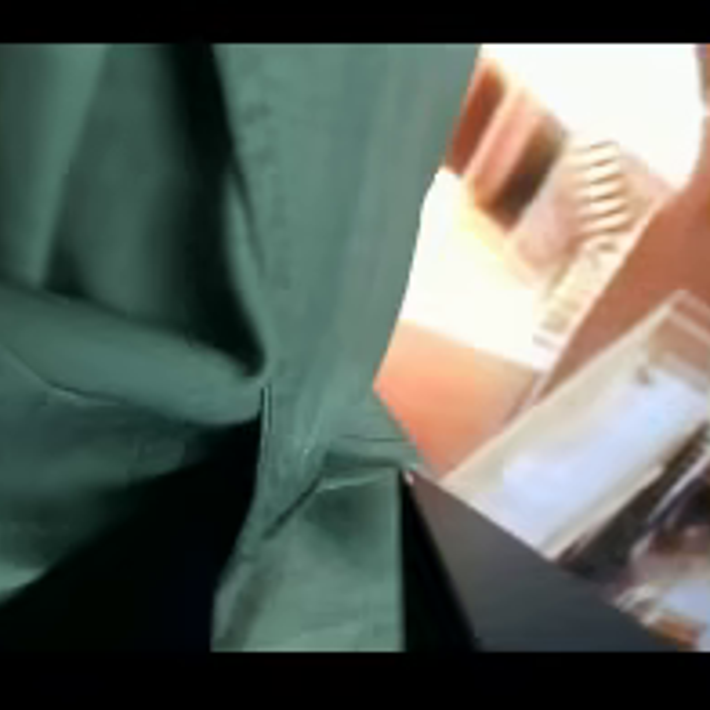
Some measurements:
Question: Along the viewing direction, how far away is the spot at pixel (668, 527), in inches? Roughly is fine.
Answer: 7 in.

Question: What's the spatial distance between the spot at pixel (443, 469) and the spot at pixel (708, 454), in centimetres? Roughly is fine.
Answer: 6 cm.

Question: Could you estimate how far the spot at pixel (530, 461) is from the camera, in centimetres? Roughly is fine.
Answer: 17 cm.

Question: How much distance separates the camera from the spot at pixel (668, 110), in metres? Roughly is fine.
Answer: 0.15 m.

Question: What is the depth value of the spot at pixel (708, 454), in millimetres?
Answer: 177 mm.

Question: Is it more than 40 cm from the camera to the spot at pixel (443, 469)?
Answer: No.

